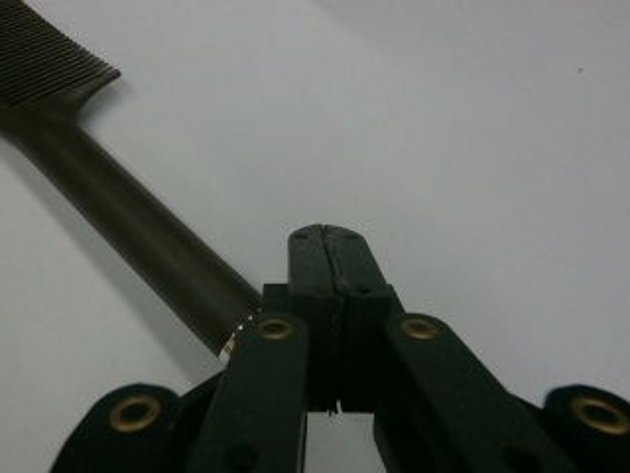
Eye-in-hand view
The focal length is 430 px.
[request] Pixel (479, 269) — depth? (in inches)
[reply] 5.5
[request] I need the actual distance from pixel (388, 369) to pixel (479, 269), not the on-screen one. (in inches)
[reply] 3.2
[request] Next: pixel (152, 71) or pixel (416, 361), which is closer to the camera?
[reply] pixel (416, 361)
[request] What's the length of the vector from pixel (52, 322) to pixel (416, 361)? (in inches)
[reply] 4.0
